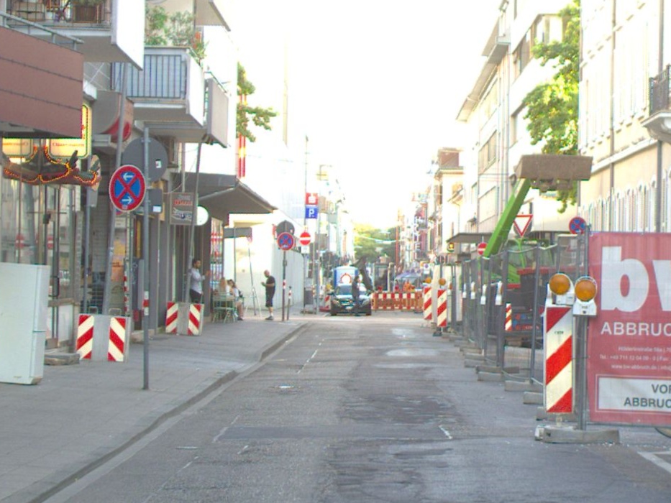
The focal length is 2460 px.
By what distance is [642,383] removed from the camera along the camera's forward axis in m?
22.9

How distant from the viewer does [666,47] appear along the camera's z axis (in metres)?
63.1

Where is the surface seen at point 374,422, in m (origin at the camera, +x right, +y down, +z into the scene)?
(0.40, 1.77, 25.66)

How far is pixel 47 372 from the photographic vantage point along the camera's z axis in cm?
3074

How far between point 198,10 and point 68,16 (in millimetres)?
17088

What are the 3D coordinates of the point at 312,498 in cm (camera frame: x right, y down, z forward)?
(-15, 167, 1668)

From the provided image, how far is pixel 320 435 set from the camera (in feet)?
77.6

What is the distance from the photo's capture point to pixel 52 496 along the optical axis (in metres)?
16.6

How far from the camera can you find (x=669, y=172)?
61518 mm

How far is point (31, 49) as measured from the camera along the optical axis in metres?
28.0

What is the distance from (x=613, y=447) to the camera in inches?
868

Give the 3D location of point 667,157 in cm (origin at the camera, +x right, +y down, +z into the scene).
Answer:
(836, -235, 6211)

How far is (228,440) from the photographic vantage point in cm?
2309

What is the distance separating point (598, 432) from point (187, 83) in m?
24.0
